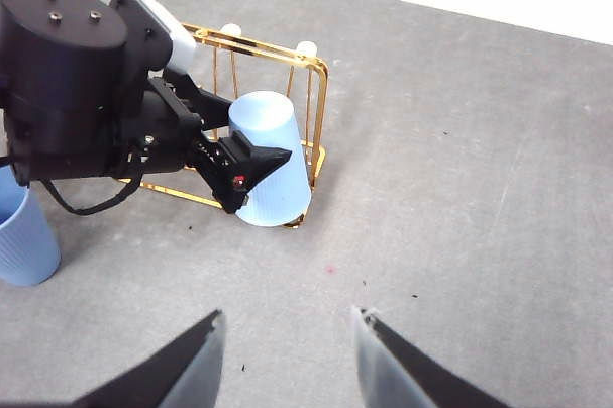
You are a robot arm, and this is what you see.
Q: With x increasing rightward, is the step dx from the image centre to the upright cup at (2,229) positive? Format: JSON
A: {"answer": "no"}
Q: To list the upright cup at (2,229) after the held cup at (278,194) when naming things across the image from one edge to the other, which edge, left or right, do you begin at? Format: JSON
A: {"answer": "right"}
